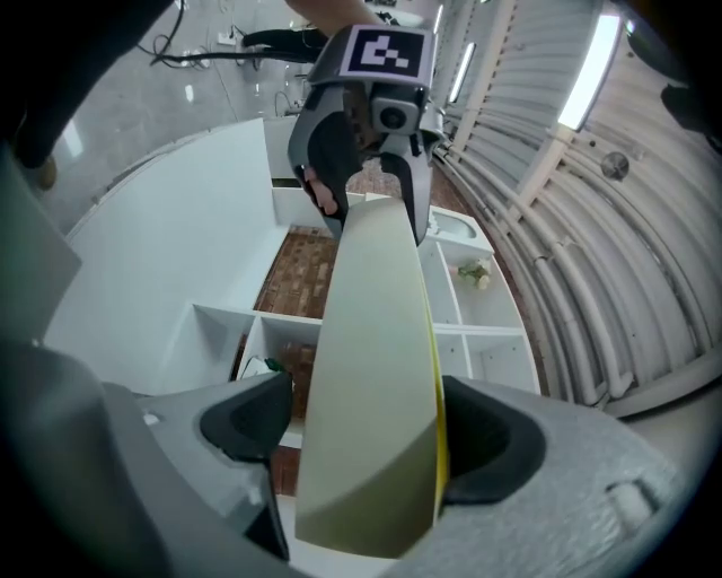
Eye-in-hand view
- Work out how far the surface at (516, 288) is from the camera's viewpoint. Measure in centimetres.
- 112 centimetres.
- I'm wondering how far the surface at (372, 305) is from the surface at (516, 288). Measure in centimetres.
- 163 centimetres.
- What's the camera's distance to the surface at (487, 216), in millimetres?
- 1520 millimetres.
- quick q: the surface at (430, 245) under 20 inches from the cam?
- No.
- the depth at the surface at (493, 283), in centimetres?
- 70 centimetres.
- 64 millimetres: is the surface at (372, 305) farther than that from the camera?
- Yes.
